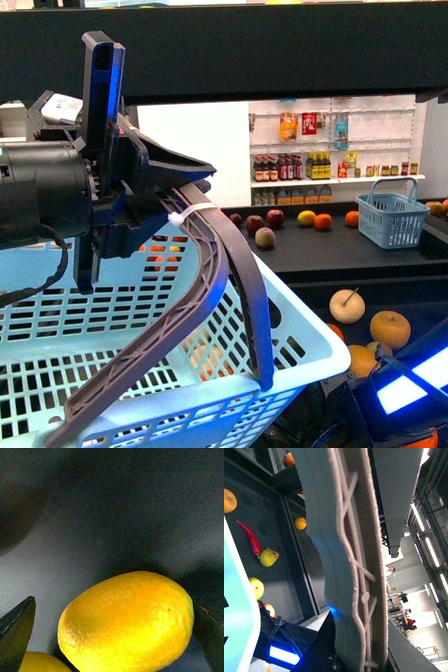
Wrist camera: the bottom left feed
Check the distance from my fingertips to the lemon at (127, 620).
Approximately 1.9 cm.
